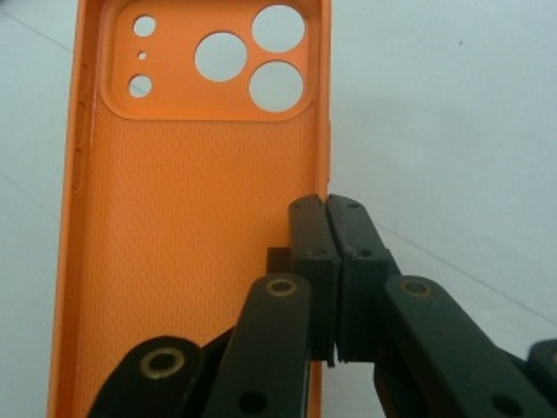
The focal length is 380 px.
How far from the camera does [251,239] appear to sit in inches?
4.60

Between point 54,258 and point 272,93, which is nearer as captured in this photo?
point 54,258

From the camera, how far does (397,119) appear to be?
0.696 feet

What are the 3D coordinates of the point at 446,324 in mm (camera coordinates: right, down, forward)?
(27, 19, 60)

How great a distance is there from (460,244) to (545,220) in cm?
4.3

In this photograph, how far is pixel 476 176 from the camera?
0.628ft

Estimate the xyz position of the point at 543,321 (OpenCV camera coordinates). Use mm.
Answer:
(115, 49, 159)

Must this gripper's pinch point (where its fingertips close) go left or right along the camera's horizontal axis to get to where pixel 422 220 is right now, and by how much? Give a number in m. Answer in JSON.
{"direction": "right", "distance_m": 0.059}

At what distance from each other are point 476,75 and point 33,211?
267 millimetres

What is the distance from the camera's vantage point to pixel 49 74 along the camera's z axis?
0.866 ft

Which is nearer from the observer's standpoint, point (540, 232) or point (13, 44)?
point (540, 232)

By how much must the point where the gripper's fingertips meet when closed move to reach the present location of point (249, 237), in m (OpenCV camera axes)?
(-0.021, 0.002, 0.005)

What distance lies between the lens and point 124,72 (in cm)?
13.8

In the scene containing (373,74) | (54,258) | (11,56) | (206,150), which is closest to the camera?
(206,150)

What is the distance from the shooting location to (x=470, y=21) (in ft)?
0.77

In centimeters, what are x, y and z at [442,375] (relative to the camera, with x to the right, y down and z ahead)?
(2.2, 2.2, 4.9)

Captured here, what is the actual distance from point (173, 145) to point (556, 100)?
0.21m

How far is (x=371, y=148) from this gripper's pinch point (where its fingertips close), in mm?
109

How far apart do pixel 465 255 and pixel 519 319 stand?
34 mm

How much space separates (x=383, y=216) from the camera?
0.620 ft

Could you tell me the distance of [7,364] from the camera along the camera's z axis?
18.4 centimetres

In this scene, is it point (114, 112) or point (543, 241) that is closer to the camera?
point (114, 112)

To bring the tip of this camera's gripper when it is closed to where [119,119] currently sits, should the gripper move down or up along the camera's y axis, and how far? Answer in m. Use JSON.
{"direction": "up", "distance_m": 0.037}

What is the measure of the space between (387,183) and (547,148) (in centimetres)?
8.6

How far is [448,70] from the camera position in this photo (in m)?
0.22

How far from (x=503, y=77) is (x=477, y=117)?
34mm

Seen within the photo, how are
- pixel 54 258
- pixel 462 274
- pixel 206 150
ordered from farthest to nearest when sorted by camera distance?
pixel 54 258, pixel 462 274, pixel 206 150
